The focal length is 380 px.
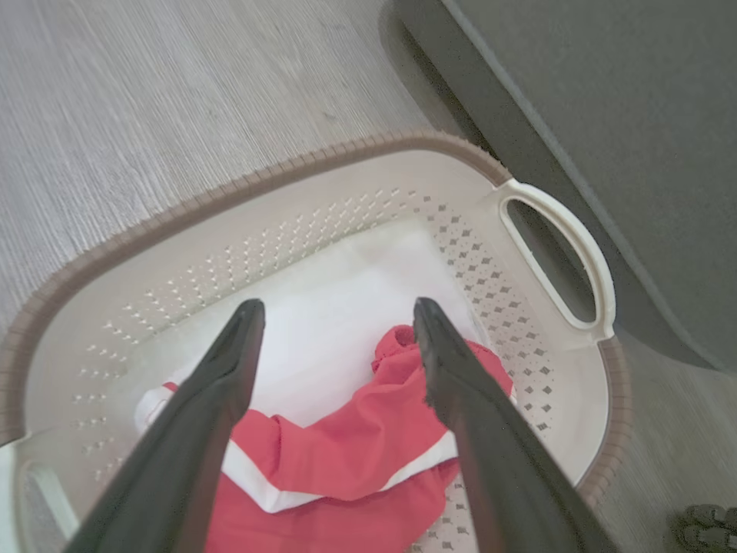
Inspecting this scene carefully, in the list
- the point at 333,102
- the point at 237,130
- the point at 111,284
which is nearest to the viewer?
the point at 111,284

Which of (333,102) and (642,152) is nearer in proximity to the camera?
(642,152)

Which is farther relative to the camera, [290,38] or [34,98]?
[290,38]

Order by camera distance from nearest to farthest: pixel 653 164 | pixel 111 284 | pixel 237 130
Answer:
pixel 111 284
pixel 653 164
pixel 237 130

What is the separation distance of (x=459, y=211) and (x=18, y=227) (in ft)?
1.125

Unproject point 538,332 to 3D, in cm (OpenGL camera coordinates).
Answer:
(12.0, -3.9, -27.3)

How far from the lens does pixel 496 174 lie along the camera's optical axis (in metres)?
0.240

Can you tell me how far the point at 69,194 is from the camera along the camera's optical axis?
0.962 ft

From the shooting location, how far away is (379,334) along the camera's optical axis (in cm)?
29.8

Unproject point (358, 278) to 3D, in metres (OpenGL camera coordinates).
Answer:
(-0.009, -0.001, -0.301)

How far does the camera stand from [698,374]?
0.493 metres

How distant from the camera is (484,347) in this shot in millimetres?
301

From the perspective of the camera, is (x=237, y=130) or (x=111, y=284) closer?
(x=111, y=284)

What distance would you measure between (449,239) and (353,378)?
130 millimetres

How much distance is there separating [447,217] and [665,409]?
0.400 meters

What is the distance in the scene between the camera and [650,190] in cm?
27.7

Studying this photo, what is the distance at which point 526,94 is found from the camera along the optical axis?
31.2 centimetres

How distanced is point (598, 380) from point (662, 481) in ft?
1.043

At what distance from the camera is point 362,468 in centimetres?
20.3

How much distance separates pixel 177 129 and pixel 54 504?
0.307 m

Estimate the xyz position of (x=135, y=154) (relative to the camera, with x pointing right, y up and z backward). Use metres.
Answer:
(-0.208, 0.109, -0.319)

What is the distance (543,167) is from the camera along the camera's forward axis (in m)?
0.337

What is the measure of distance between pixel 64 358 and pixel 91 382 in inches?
1.20
